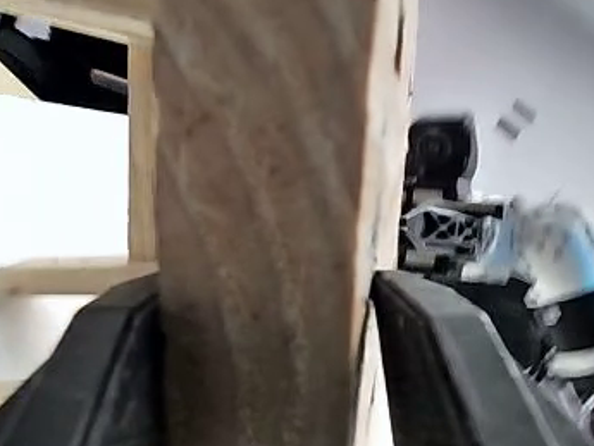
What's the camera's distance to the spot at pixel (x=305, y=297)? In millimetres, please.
The spot at pixel (x=305, y=297) sits about 74 mm away.
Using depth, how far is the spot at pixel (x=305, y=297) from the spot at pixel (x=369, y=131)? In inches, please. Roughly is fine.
Best guess: 1 in.
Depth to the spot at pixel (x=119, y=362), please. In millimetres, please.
The camera is 64 mm from the spot at pixel (x=119, y=362).
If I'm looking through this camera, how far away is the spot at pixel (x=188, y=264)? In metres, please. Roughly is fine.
It's about 0.07 m away.
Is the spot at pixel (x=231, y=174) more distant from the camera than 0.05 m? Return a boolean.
True
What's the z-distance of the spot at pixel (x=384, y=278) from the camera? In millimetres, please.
About 84 mm from the camera.
